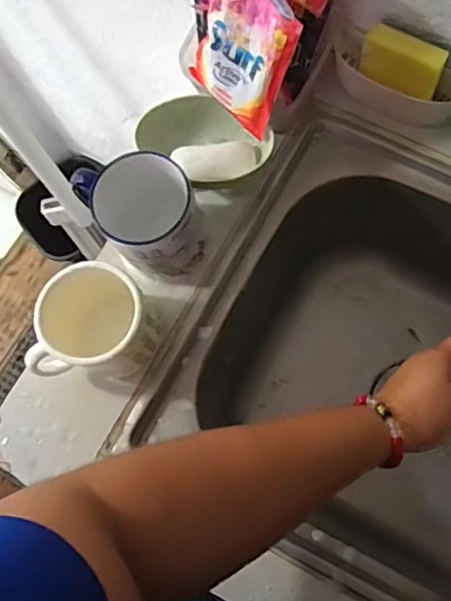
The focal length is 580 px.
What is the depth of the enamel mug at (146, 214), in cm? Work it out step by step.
Edges: (146, 151), (146, 272)
Physical span ≈ 10.6 cm
Span in the image = 272 - 151 = 121 px
Depth = focal length × physical span / span in the image = 580 × 10.6 / 121 = 50.8 cm
